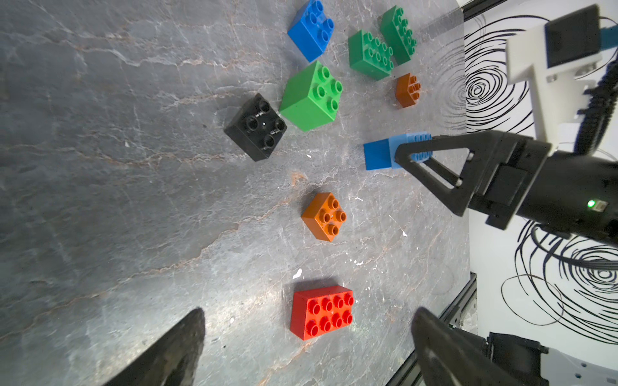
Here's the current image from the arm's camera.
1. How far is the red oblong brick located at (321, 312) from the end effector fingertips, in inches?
I estimate 4.3 in.
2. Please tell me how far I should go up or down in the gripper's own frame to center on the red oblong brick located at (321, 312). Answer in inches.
Move the gripper 3.4 in down.
